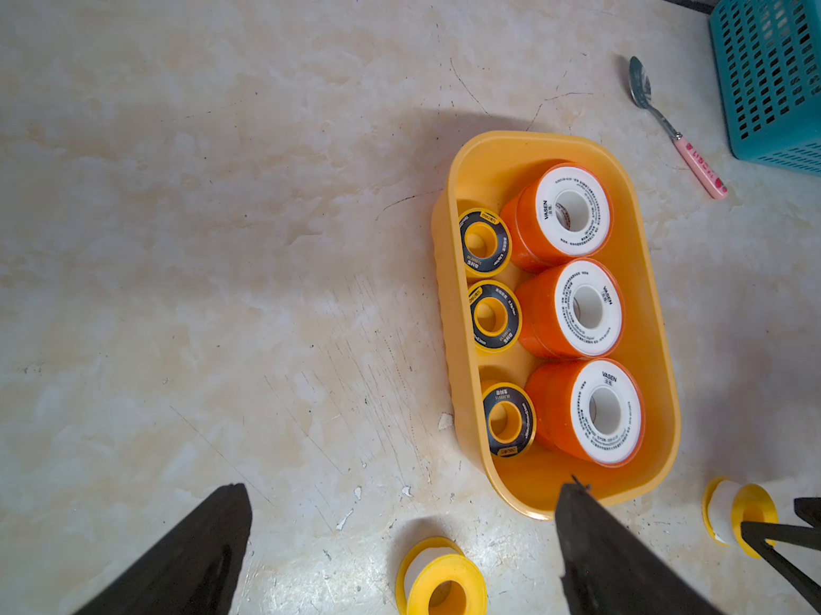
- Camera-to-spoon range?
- approximately 14.8 in
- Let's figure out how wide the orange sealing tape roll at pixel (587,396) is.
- approximately 3.0 in
